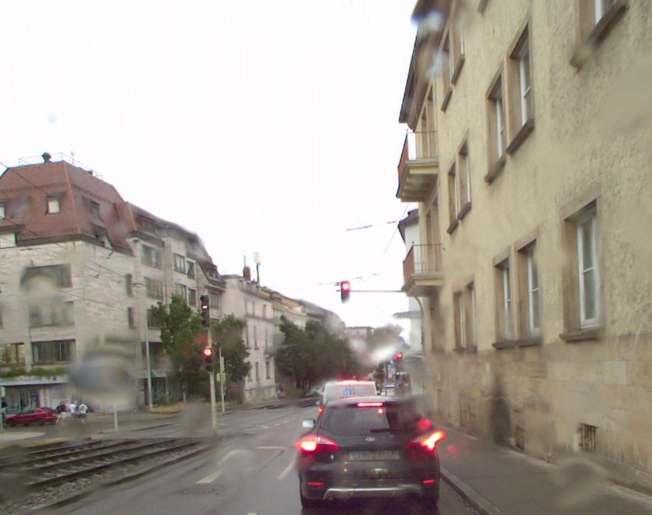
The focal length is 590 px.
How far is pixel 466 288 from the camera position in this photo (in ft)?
55.8

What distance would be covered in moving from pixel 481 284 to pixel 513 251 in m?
2.93

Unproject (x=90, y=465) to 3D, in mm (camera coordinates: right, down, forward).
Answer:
(-6188, 5365, 14797)

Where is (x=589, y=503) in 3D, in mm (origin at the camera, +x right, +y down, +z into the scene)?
(2968, 2681, 6082)

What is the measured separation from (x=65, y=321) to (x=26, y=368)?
5.30 meters

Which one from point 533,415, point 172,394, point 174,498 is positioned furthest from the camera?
point 172,394

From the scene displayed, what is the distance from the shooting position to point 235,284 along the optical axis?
77.7m

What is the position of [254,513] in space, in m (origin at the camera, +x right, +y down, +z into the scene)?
(-0.90, 3.14, 6.88)

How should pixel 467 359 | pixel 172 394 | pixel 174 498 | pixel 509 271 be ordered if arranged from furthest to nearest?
pixel 172 394 → pixel 467 359 → pixel 509 271 → pixel 174 498

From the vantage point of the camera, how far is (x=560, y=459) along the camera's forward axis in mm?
9140

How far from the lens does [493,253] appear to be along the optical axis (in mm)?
13789

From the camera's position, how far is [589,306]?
9.16 metres

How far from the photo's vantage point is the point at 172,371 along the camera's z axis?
55646 millimetres

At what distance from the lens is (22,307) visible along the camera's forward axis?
168 ft

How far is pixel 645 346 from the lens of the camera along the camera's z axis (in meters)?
6.66

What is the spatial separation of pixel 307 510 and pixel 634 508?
11.8 feet

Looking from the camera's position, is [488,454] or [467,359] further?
[467,359]

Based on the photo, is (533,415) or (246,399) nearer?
(533,415)

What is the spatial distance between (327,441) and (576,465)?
14.2ft

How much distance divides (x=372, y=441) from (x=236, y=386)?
69.2 m

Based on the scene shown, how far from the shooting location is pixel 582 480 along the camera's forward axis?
757 cm

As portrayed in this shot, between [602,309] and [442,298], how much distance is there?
13.1 m

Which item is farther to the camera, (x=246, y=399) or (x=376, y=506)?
(x=246, y=399)
